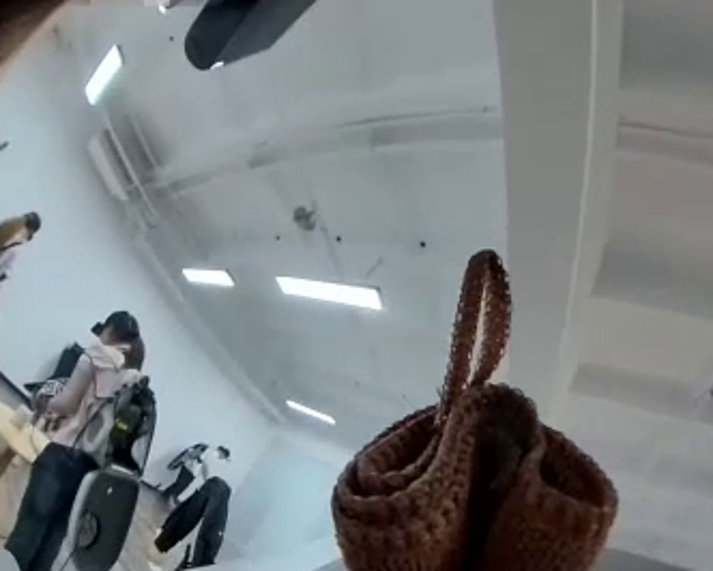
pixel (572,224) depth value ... 31.3 in
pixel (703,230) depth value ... 57.8 in
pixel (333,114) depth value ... 109.6 in
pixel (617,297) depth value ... 83.8 in
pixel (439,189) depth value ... 113.5 in
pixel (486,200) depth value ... 105.1 in
